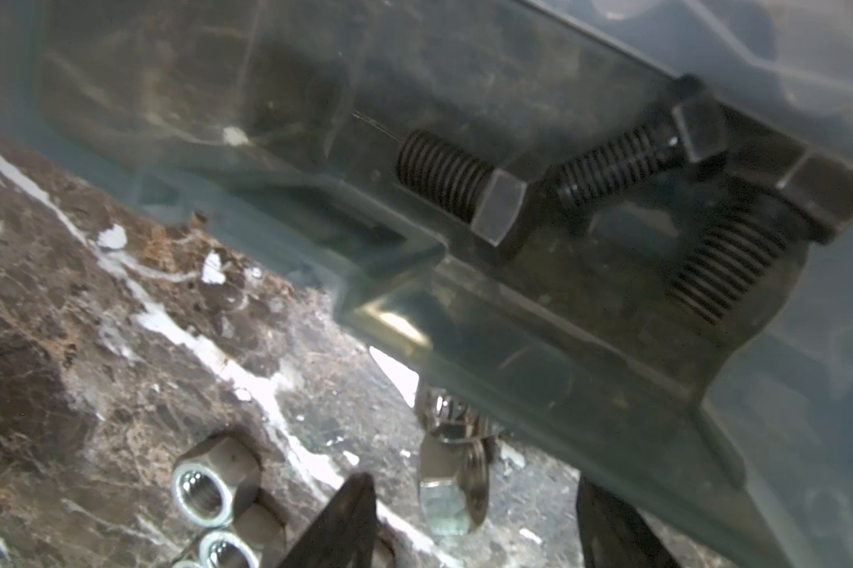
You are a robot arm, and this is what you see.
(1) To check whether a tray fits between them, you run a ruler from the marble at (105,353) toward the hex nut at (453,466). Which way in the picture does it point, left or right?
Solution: right
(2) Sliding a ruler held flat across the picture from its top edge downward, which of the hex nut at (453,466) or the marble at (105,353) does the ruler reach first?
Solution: the marble
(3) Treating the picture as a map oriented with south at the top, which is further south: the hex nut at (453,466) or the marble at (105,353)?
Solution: the marble
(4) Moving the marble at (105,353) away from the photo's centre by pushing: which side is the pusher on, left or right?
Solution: right
